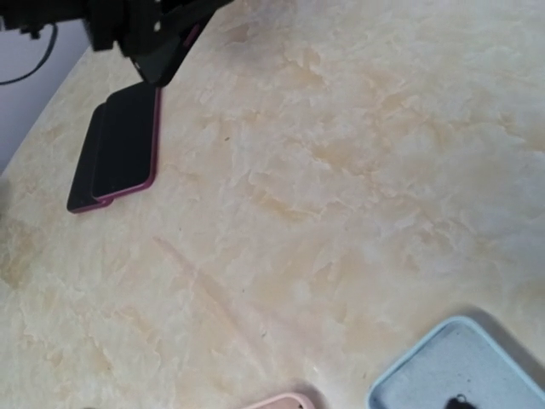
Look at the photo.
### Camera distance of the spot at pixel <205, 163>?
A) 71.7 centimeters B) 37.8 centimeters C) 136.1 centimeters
B)

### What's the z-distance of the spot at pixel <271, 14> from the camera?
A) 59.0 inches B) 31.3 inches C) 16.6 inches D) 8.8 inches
C)

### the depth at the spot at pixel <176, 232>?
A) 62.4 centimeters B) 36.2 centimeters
B)

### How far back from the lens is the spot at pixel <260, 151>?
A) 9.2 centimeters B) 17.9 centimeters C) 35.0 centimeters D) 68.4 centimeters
C)

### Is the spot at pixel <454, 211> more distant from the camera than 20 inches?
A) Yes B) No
B)

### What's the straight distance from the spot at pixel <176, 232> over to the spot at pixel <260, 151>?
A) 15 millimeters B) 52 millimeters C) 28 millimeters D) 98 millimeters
D)

